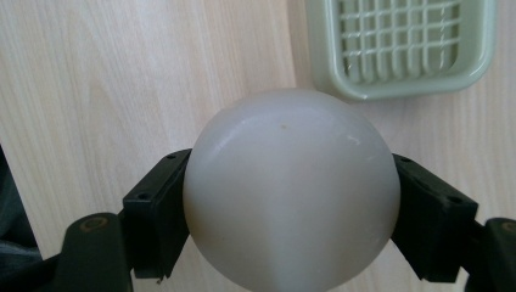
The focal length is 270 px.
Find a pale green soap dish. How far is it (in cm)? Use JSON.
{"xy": [364, 61], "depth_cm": 13.6}
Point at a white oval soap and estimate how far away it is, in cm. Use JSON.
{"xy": [291, 196], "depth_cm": 7.1}
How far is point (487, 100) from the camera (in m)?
0.169
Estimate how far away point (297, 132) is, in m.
0.069
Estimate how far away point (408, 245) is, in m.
0.078
